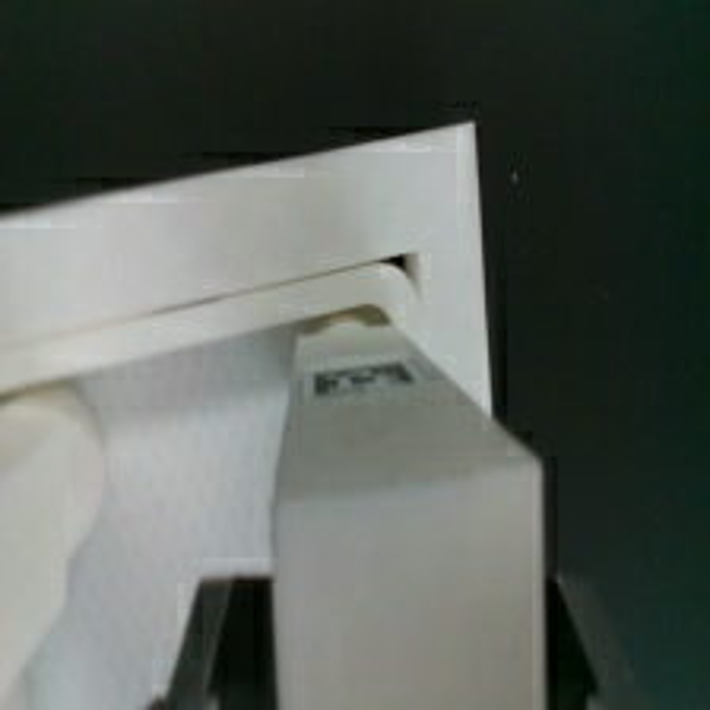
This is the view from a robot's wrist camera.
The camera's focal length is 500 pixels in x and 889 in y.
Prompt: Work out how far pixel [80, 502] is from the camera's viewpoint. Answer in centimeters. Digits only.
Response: 16.2

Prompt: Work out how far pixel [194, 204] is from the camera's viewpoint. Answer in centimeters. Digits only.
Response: 15.1

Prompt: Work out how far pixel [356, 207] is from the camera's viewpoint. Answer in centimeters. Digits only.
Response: 15.6

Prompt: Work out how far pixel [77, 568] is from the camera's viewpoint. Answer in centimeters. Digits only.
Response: 18.1

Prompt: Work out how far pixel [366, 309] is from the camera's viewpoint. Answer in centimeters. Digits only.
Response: 16.0

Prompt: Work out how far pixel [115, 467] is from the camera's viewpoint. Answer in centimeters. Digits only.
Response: 17.9

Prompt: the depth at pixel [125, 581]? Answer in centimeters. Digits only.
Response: 18.2

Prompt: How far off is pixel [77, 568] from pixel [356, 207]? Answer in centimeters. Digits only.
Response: 12.4

